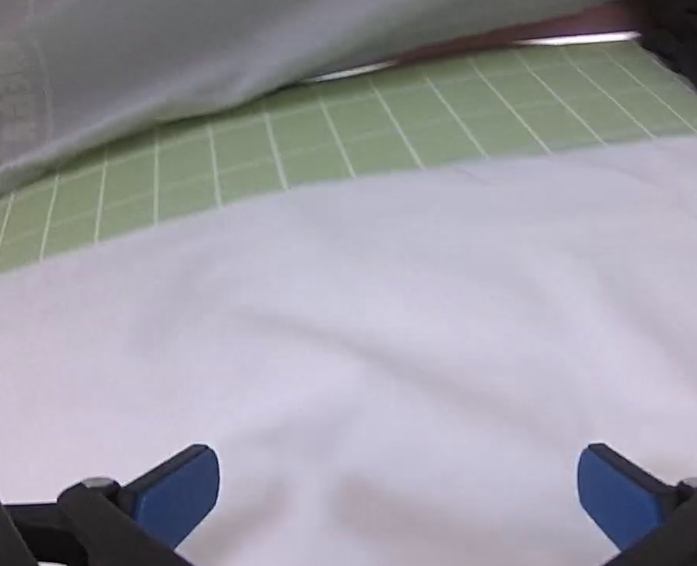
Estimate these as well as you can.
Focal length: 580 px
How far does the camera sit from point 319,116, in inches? 14.1 inches
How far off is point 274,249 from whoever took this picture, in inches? 11.0 inches
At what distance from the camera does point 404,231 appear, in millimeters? 277 millimeters
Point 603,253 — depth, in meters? 0.254 meters
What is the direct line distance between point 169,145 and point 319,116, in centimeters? 9.8 centimeters
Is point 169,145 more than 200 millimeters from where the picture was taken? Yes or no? yes
